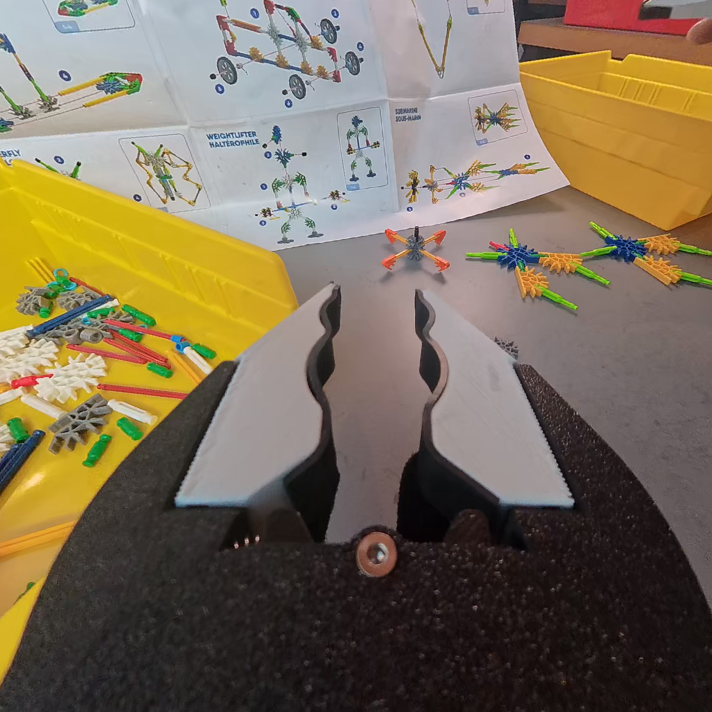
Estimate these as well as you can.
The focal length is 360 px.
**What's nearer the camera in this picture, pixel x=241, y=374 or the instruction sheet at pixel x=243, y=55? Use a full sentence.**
From the camera's viewpoint, the closer of pixel x=241, y=374 and the instruction sheet at pixel x=243, y=55 is pixel x=241, y=374.

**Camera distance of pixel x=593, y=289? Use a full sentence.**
The distance between the lens and pixel x=593, y=289 is 285 millimeters.

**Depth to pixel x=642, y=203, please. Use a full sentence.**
The camera is separated from pixel x=642, y=203 by 339 millimeters.

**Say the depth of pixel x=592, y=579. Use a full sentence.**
Measured from the camera, pixel x=592, y=579 is 53 millimeters away.

